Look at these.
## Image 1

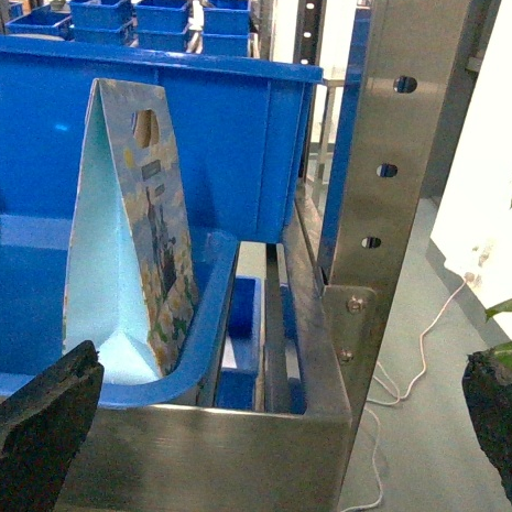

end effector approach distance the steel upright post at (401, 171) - 18.4 centimetres
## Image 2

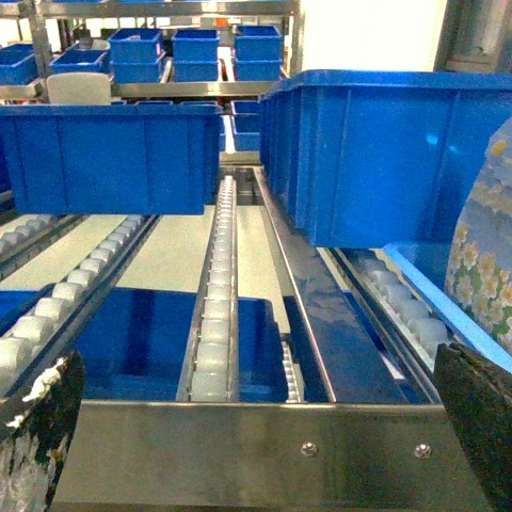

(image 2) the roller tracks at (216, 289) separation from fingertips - 32.2 centimetres
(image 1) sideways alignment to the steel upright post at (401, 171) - 8.5 centimetres to the right
